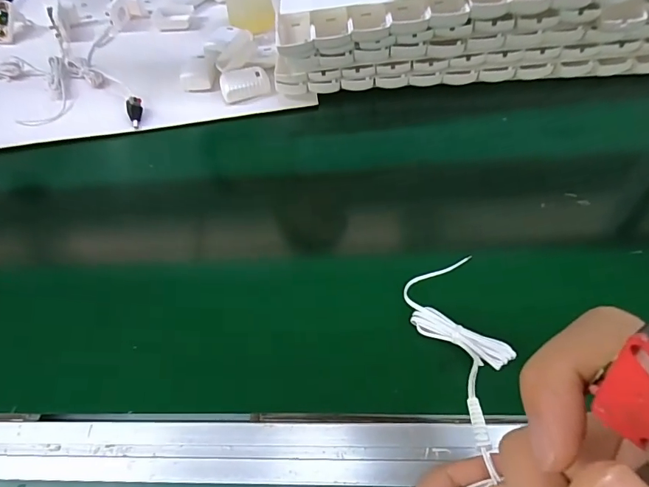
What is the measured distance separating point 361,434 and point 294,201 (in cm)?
75.5

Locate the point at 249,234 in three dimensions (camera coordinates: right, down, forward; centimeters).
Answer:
(-17.7, -2.2, 101.7)

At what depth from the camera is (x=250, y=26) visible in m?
0.63

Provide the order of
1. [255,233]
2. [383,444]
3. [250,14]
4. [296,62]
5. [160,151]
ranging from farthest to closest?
[255,233] → [160,151] → [250,14] → [296,62] → [383,444]

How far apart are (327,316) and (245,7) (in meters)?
0.66

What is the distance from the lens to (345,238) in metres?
1.07

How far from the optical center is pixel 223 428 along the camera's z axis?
0.32 meters

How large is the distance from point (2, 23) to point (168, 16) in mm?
274

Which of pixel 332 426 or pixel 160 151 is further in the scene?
pixel 160 151

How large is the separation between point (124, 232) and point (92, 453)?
27.65 inches

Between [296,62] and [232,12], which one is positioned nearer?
[296,62]

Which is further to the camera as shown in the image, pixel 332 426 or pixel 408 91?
pixel 408 91

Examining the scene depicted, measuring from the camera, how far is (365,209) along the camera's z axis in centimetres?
105.5

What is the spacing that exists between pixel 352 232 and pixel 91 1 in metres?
0.69

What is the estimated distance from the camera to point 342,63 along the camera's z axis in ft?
1.62

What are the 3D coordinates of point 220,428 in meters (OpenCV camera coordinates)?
(-0.078, 0.138, 0.323)

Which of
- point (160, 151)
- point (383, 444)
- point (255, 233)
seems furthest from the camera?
point (255, 233)

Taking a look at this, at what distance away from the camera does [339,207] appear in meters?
1.05

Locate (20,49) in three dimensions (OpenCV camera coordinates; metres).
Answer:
(-0.502, -0.321, 0.703)

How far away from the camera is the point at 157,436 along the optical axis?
1.067 feet

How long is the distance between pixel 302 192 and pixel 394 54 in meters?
0.56

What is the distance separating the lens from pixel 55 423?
33.8 centimetres

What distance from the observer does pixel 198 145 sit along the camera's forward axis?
908mm
